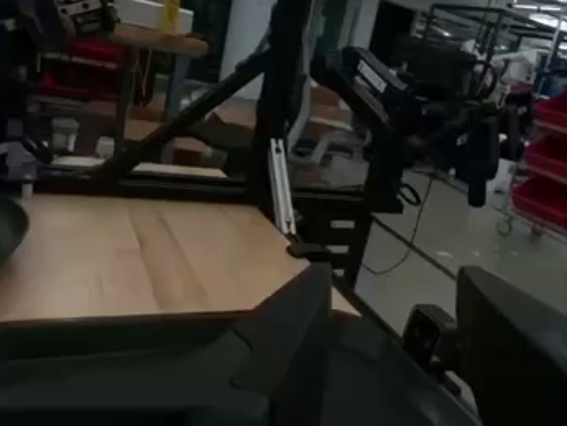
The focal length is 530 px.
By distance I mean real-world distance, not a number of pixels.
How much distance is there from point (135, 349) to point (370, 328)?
20.0 centimetres

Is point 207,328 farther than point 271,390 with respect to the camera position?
Yes

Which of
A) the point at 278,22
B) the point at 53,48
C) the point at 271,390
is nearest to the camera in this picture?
the point at 271,390

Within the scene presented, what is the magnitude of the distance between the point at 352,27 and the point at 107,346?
496.3 centimetres

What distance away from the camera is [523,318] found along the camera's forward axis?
7.6 cm

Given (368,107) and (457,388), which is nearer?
(457,388)

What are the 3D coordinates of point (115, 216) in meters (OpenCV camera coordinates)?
(-0.205, 0.004, 0.694)

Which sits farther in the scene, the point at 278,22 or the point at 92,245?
the point at 278,22

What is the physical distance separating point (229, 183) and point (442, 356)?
50.7cm

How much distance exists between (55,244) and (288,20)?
42.4cm

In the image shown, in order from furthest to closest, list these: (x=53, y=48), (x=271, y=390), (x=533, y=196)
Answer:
(x=533, y=196)
(x=53, y=48)
(x=271, y=390)

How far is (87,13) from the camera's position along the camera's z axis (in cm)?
54.5

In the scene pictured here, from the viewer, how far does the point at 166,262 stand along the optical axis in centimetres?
59.3

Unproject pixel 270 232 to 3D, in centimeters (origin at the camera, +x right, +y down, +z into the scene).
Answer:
(-1.5, 2.7, 74.2)

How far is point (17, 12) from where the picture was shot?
0.495 meters

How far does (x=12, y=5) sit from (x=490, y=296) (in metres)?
0.530

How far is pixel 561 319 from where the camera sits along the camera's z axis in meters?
0.076

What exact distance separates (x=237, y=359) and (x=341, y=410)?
0.359m

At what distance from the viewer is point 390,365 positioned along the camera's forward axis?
455 mm

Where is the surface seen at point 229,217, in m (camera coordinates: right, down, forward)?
(-0.073, 0.007, 0.767)

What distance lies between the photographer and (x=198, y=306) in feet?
1.694

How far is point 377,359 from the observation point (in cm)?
46.7

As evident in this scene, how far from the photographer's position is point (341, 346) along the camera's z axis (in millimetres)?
485
